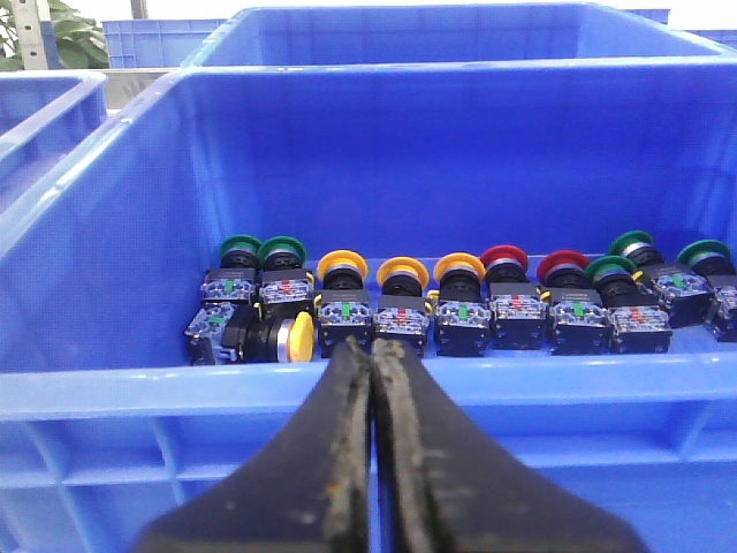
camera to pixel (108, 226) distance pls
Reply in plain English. Maybe 27.2 cm.
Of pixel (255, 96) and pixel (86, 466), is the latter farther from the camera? no
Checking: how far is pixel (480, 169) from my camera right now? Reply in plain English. 43.7 cm or so.
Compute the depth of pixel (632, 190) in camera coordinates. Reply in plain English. 45.1 cm, roughly.
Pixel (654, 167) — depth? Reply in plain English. 44.1 cm from the camera.
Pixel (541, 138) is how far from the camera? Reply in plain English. Roughly 42.5 cm.
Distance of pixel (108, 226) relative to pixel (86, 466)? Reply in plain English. Best guess: 14.0 cm.
